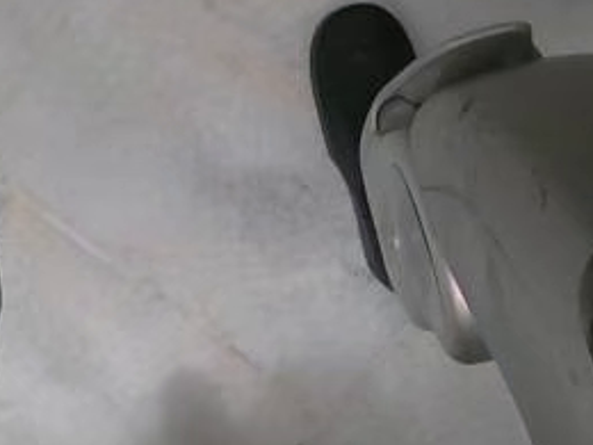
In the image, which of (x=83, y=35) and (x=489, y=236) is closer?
(x=489, y=236)

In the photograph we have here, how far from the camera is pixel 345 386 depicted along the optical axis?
2.125 feet

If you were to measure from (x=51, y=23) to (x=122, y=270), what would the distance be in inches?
6.58

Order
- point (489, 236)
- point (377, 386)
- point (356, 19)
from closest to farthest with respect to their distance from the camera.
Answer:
point (489, 236) → point (356, 19) → point (377, 386)

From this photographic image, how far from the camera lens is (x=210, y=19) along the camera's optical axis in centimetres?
57.8

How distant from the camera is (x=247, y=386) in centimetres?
64.5

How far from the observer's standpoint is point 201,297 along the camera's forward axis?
2.056ft

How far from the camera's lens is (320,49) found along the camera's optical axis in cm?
57.8

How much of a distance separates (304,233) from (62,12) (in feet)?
0.689

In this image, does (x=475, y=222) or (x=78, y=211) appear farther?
(x=78, y=211)

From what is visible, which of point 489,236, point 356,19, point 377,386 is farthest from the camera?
point 377,386

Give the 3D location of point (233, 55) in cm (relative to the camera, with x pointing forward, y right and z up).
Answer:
(58.5, -4.0, 10.5)

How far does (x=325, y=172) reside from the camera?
607 mm

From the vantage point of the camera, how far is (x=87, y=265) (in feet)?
2.027

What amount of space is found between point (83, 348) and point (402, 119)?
38.2 centimetres

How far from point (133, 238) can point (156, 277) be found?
31mm

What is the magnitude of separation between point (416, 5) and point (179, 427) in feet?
1.070

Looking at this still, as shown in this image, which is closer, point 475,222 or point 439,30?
point 475,222

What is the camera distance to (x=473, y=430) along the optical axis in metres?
0.659

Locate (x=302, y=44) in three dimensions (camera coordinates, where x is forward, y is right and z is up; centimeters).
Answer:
(58.4, 0.3, 11.1)

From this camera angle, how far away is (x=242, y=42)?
58.3cm

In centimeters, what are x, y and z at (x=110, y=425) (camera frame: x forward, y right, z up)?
(64.8, -13.1, -14.3)
